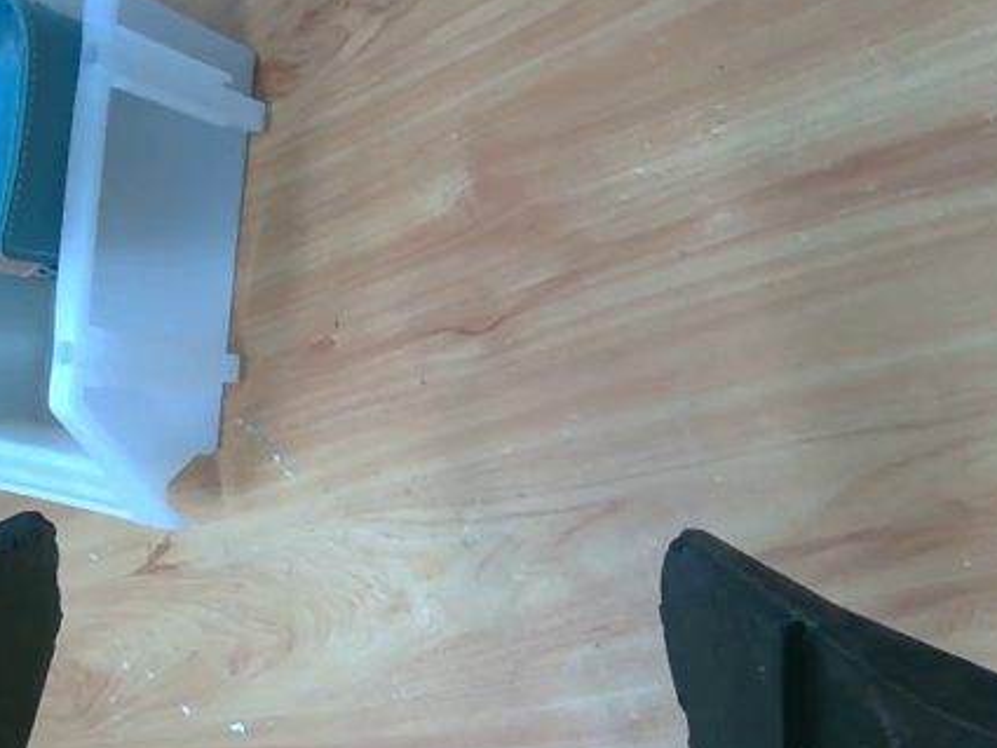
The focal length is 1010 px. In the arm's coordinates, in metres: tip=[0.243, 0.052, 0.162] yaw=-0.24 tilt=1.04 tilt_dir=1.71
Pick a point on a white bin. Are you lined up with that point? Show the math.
White bin: at (113, 420)
Spot straight below the gripper: (677, 502)
Error right in the image ≈ -0.159 m
Error up in the image ≈ 0.026 m
Image right, in the arm's axes = (cos(yaw), sin(yaw)) = (cos(-0.24), sin(-0.24)) = (0.971, -0.238)
Image up, in the arm's axes = (-sin(yaw), cos(yaw)) = (0.238, 0.971)
Move = error right * image right + error up * image up = -0.159 * (0.971, -0.238) + 0.026 * (0.238, 0.971) = (-0.148, 0.063) m
Target = tip + move = (0.243, 0.052) + (-0.148, 0.063) = (0.095, 0.115) m
Distance to move = sqrt((-0.148)^2 + 0.063^2) = 0.161 m
Lined up (within 0.02 m)? 0.161 >= 0.02, so no
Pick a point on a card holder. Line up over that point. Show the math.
Card holder: at (17, 57)
Spot straight below the gripper: (677, 502)
Error right in the image ≈ -0.154 m
Error up in the image ≈ 0.127 m
Image right, in the arm's axes = (cos(yaw), sin(yaw)) = (cos(-0.24), sin(-0.24)) = (0.971, -0.238)
Image up, in the arm's axes = (-sin(yaw), cos(yaw)) = (0.238, 0.971)
Move = error right * image right + error up * image up = -0.154 * (0.971, -0.238) + 0.127 * (0.238, 0.971) = (-0.119, 0.160) m
Target = tip + move = (0.243, 0.052) + (-0.119, 0.160) = (0.124, 0.212) m
Distance to move = sqrt((-0.119)^2 + 0.160^2) = 0.199 m
Lined up to begin with (within 0.02 m)? 0.199 >= 0.02, so no
